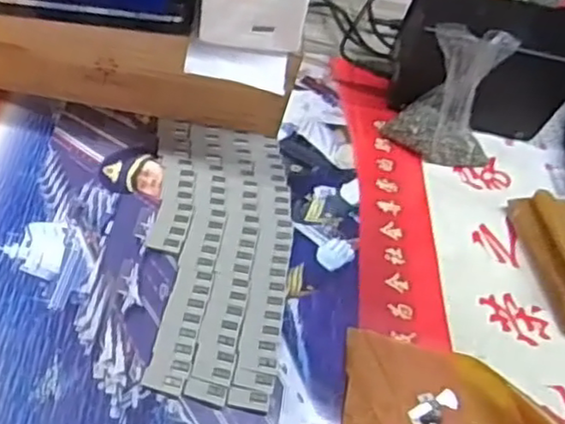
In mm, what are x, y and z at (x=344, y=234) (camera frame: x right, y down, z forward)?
(51, 18, 595)

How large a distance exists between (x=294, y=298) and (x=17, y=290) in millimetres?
212

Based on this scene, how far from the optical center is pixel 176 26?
564 millimetres

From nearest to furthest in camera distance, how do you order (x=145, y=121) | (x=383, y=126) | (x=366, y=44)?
(x=145, y=121) < (x=383, y=126) < (x=366, y=44)

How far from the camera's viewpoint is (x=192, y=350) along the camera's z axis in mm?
479

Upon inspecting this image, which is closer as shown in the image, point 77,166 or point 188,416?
point 188,416

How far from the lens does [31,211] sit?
529 mm

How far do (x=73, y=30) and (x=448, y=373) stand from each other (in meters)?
0.411

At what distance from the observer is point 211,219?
0.567 meters

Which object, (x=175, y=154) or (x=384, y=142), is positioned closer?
(x=175, y=154)

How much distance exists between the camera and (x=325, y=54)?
0.768m

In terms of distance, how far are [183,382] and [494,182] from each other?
1.258 ft

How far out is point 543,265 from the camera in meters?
0.616

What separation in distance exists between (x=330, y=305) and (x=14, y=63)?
35.7 centimetres

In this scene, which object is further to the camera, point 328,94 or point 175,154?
point 328,94

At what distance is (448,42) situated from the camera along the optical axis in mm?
646

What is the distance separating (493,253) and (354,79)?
0.237m

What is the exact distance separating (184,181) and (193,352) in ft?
0.555

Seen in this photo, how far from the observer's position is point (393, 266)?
0.587 m

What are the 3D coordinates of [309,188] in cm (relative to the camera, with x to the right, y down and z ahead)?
(2.2, -2.2, 62.2)

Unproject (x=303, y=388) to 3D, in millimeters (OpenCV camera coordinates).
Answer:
(13, 123, 486)

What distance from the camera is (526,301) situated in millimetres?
598

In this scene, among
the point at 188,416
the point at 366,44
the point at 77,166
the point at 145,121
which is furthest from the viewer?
the point at 366,44
